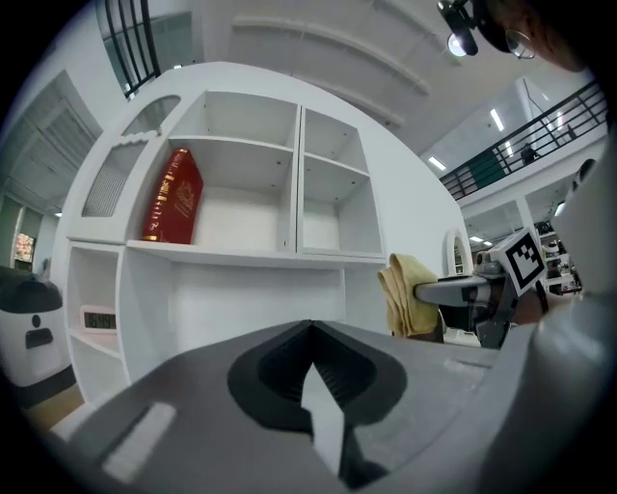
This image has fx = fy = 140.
Which object lies further away from the lens, the long shelf board at pixel 250,256 or the cloth at pixel 407,297? The long shelf board.
Which object lies further away from the lens, the point at 272,139 or the point at 418,144? The point at 418,144.
Which object lies further away from the lens, the point at 291,157 or the point at 408,136? The point at 408,136.
Which object lies further away from the lens, the point at 275,209 or the point at 220,227? The point at 275,209.
So how far is the long shelf board at pixel 250,256 from the cloth at pixel 407,297? 300mm.
Between the point at 291,157 and the point at 272,139, how far is it? 359mm.
Could you work out the distance between the point at 220,227 and the point at 275,209? 227mm.
Camera-to-point at 422,289 range? 174mm.
